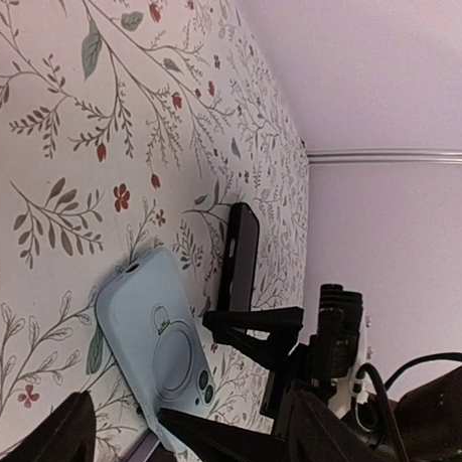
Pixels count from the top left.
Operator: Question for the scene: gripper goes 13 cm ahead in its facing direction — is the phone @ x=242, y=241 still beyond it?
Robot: Yes.
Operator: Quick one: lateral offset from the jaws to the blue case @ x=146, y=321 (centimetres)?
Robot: Left 2.8 cm.
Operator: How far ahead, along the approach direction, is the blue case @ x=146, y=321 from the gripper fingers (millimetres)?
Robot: Approximately 101 mm.
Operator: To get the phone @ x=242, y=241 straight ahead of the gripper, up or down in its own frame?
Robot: Down.
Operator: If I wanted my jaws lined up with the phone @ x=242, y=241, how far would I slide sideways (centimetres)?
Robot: Right 5.2 cm.
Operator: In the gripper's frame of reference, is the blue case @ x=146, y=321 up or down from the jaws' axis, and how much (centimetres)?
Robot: Down 4.8 cm.
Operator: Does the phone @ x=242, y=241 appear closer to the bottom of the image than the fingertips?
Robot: No.
